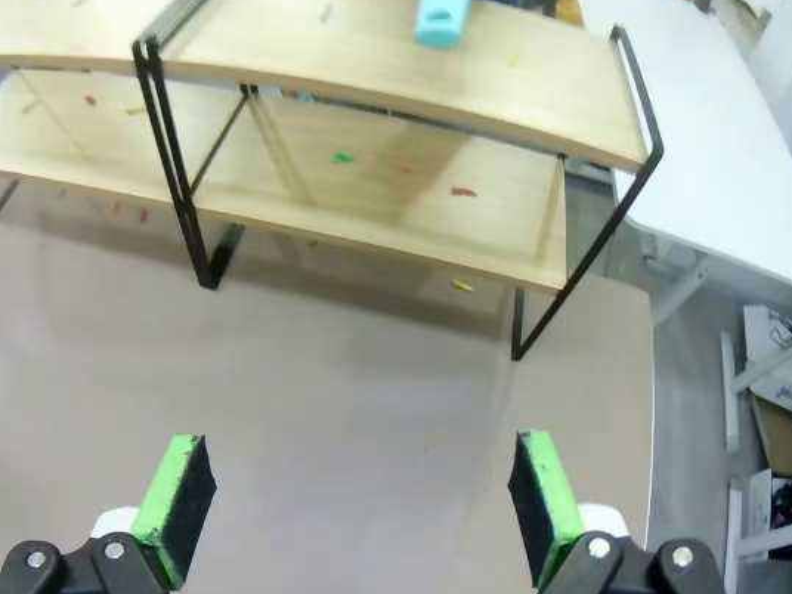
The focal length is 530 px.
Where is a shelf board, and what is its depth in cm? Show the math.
Position in the image: (275, 176)
Endpoints: (220, 149), (565, 225)
Size in pixels = √((565 − 220)² + (225 − 149)²) = 353 px
Actual size ≈ 39.5 cm
Distance from the camera = focal length × actual size / size in pixels = 530 × 39.5 / 353 = 59.3 cm
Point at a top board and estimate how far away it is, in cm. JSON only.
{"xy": [532, 80], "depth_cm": 39.6}
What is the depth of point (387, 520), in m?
0.544
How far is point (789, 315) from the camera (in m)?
1.150
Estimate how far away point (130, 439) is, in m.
0.567
